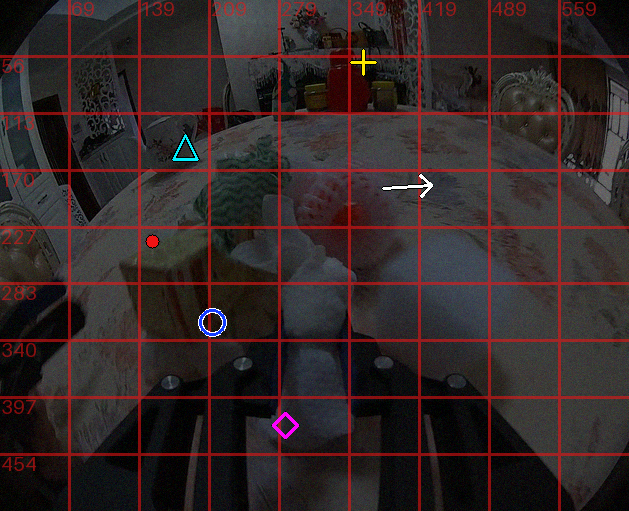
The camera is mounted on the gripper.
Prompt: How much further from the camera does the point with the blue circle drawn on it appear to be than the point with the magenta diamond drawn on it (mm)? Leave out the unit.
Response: 46

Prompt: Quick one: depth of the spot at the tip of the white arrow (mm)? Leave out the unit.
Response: 294

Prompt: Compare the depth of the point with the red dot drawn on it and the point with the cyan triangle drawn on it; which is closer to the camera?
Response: point with the red dot drawn on it

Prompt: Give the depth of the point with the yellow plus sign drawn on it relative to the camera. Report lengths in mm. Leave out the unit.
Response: 1898

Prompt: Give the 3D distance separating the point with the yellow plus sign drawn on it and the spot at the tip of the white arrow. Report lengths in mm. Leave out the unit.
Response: 2565

